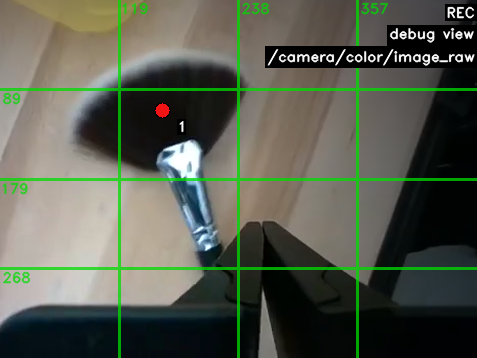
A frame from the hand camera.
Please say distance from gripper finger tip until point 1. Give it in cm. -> 6.6 cm
